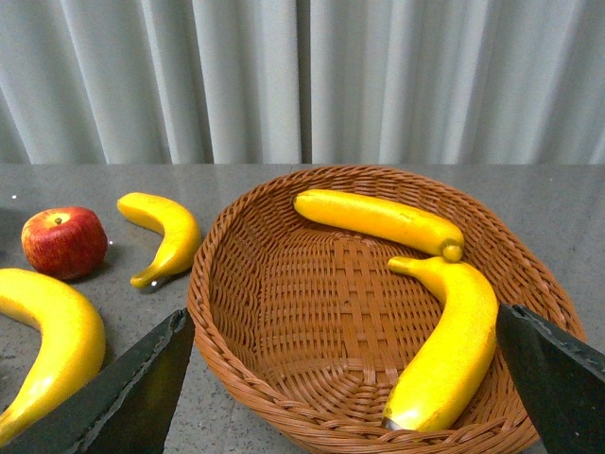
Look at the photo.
### Does the apple appear somewhere other than right of the photo's centre?
Yes.

### Which direction, left or right, do you sweep the apple to get it closer to the gripper, as the camera sees it?
Right.

### If air were blown at the banana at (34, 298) from the photo's middle outward, which way would the banana be pushed, left or right?
Left.

